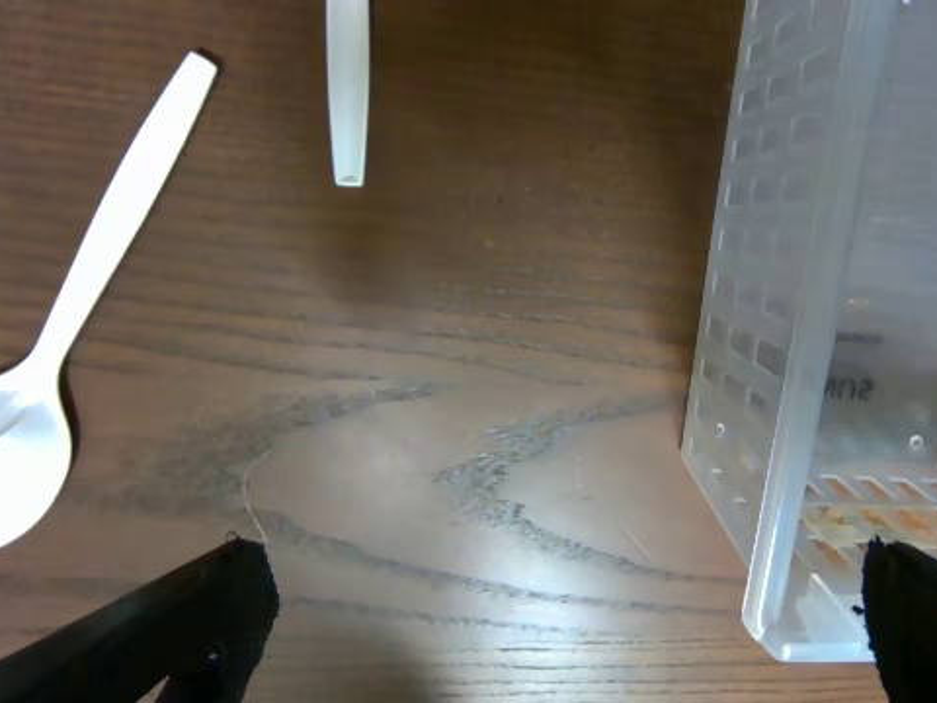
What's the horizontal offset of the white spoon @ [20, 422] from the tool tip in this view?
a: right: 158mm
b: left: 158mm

b

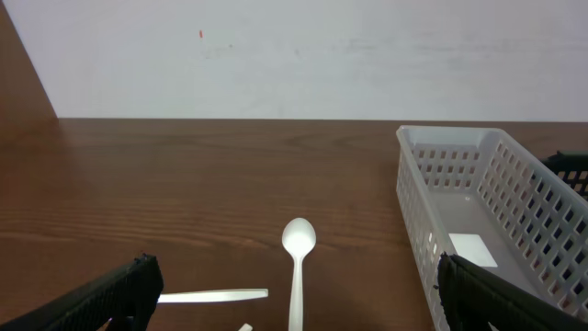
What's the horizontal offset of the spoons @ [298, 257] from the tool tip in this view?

right: 2mm

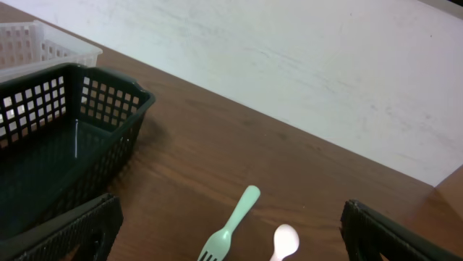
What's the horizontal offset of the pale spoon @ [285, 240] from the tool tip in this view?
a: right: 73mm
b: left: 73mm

a

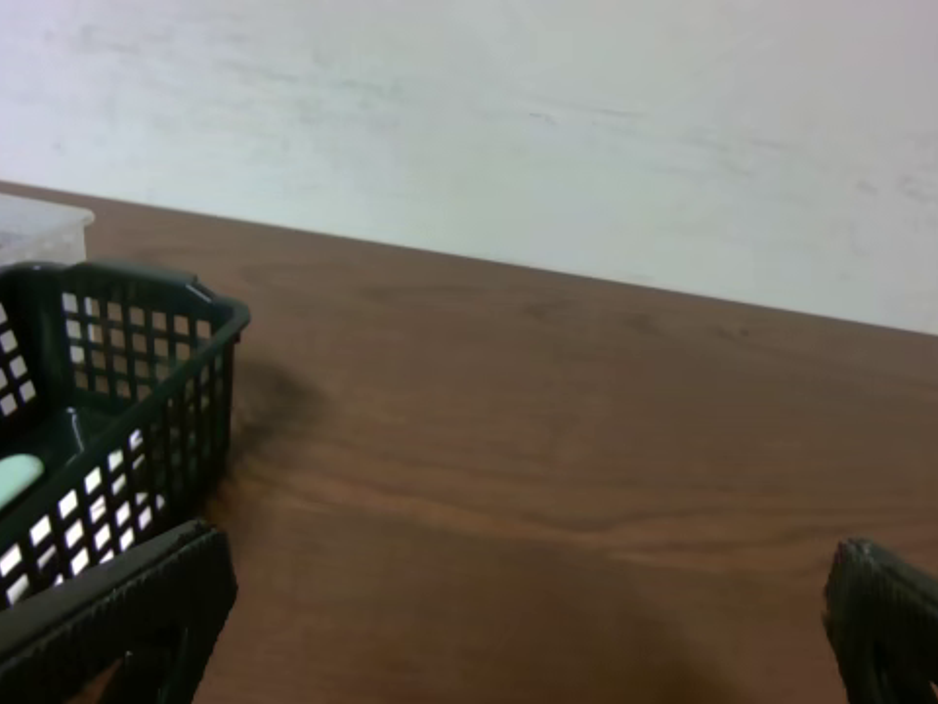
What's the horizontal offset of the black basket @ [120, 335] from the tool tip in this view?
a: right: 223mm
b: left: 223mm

b

